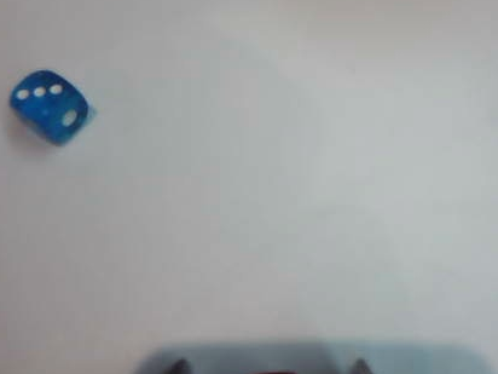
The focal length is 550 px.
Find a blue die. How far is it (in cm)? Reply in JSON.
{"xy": [44, 98], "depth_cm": 12.0}
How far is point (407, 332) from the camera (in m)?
0.113
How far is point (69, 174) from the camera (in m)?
0.123
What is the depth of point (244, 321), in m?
0.111
